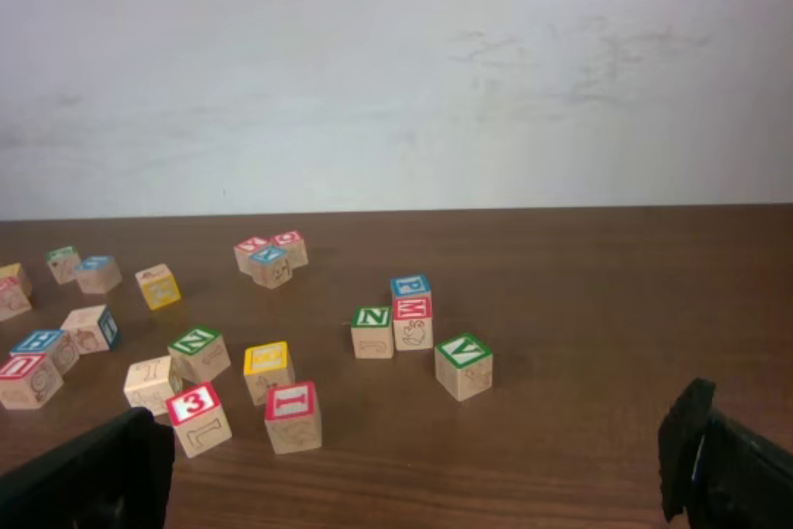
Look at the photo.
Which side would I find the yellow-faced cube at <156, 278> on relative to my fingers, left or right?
left
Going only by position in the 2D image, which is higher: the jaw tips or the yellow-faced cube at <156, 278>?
the yellow-faced cube at <156, 278>
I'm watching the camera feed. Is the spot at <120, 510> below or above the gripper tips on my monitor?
below
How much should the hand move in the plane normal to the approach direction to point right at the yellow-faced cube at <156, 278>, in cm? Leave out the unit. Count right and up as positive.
-23.5, -13.6
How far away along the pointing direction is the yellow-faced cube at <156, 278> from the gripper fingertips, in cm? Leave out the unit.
34.5
